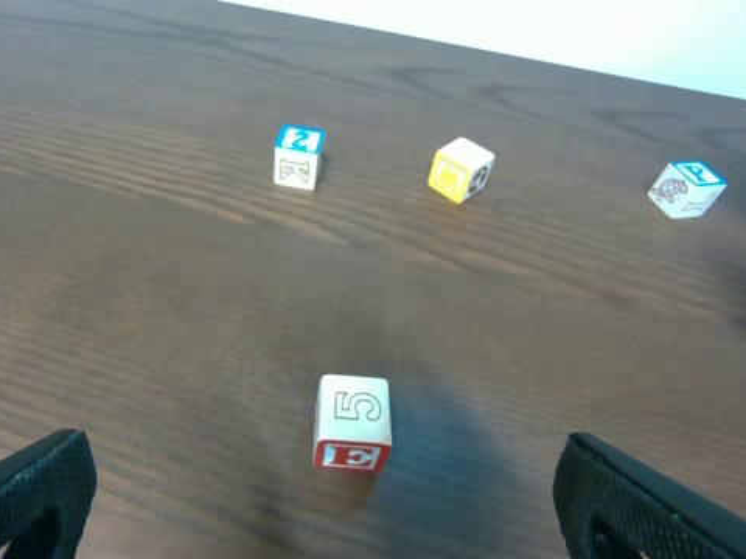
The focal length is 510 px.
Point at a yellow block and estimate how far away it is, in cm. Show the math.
Pixel: (449, 177)
Edge pixels: (432, 167), (466, 190)
Apparent span = √((466 − 432)² + (190 − 167)²) = 41 px
Real span ≈ 2.8 cm
Depth = focal length × real span ÷ apparent span = 510 × 2.8 ÷ 41 = 34.8 cm
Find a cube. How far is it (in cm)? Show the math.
Pixel: (687, 187)
Edge pixels: (664, 171), (707, 206)
Apparent span = √((707 − 664)² + (206 − 171)²) = 55 px
Real span ≈ 4.0 cm
Depth = focal length × real span ÷ apparent span = 510 × 4.0 ÷ 55 = 37.1 cm
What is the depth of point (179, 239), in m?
0.307
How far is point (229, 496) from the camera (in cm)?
21.0
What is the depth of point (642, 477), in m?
0.074
